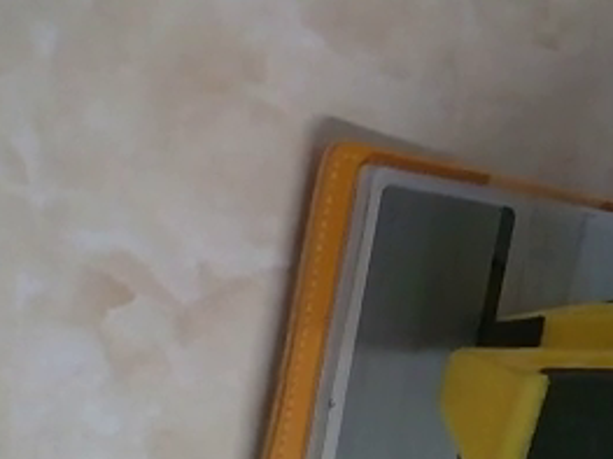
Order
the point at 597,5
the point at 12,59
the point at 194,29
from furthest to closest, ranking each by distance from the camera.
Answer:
the point at 597,5
the point at 194,29
the point at 12,59

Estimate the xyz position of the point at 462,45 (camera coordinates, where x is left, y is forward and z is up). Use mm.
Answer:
(-42, 247, 50)

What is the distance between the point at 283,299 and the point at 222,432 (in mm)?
35

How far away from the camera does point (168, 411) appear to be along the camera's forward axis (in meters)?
0.214

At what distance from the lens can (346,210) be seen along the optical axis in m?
0.226

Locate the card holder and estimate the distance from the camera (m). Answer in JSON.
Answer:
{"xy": [385, 334], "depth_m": 0.236}

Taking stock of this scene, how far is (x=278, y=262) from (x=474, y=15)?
0.087 m

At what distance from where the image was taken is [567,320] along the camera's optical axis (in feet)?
0.807

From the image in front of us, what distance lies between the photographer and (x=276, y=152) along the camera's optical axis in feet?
0.723

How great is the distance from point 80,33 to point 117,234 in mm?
44

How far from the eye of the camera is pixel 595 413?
184 mm

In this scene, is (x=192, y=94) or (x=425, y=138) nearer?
(x=192, y=94)

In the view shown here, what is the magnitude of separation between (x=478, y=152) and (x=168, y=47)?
9.7 cm

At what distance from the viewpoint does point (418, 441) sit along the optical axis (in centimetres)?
24.5

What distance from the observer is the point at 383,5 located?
0.758ft

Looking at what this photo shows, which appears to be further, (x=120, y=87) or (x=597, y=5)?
(x=597, y=5)

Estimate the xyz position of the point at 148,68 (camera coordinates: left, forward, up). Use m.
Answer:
(0.035, 0.200, 0.035)

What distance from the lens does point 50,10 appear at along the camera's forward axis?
187mm
